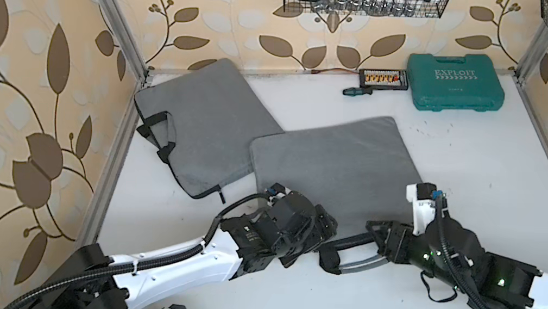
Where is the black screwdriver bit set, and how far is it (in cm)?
(392, 80), 119.0 cm
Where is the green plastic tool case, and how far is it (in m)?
(438, 82), 1.142 m
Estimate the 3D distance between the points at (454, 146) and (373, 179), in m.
0.271
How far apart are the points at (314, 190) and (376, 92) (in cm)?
38.5
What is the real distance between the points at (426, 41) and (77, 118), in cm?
96.1
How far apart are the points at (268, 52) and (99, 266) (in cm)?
85.0
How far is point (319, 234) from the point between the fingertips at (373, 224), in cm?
11.6
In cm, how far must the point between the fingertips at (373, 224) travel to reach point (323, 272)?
16.8
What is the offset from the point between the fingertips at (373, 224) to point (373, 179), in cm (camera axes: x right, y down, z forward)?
2.7, -5.9, 16.9
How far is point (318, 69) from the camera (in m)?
1.266
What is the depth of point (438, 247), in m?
0.579
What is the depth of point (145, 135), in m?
1.070
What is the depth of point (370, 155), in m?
1.010
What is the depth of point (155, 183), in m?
0.989
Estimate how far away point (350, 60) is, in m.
1.237
